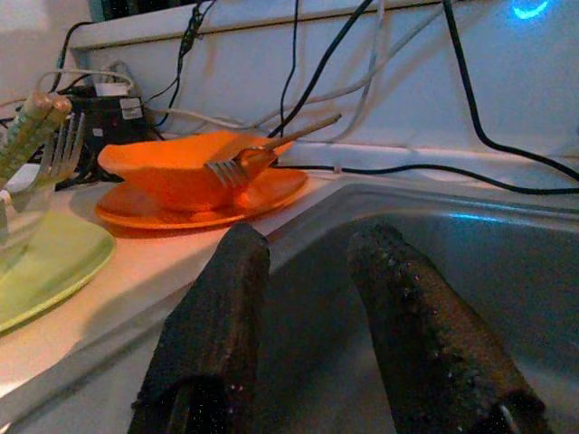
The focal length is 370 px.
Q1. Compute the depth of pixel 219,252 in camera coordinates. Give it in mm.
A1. About 84 millimetres

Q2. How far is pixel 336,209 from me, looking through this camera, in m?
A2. About 0.373 metres

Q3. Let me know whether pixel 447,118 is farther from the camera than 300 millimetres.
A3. Yes

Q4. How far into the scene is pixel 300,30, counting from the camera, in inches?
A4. About 18.0 inches

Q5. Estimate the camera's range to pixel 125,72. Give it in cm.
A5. About 69.0 centimetres

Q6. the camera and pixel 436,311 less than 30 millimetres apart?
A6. No

